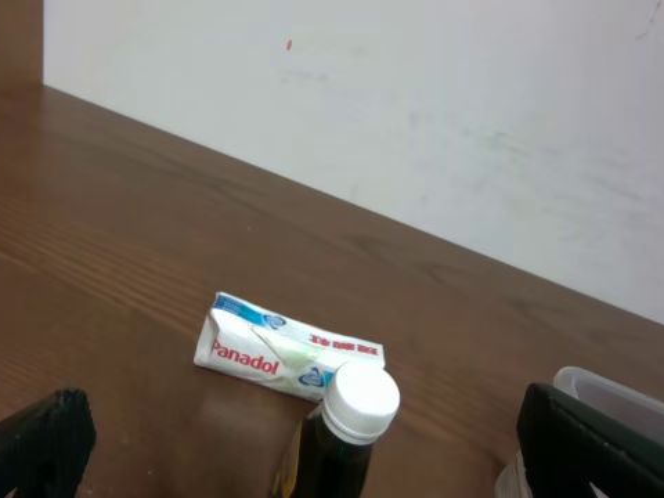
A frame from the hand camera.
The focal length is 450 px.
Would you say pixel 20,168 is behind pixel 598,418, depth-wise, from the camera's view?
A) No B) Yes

B

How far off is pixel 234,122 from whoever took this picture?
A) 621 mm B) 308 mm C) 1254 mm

A

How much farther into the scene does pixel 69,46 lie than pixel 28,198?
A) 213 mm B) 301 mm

A

